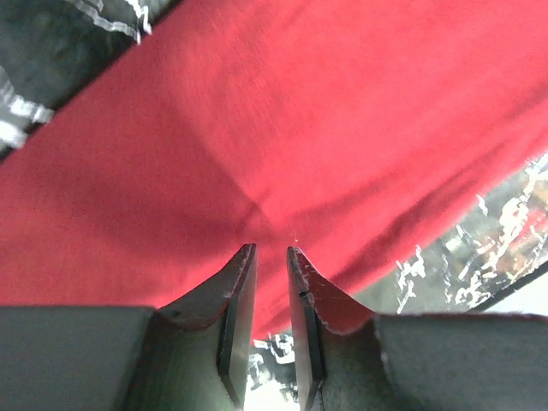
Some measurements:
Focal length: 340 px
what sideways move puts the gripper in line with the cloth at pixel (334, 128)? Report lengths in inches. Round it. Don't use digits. One inch right
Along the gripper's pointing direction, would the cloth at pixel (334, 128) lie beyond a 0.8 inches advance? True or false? True
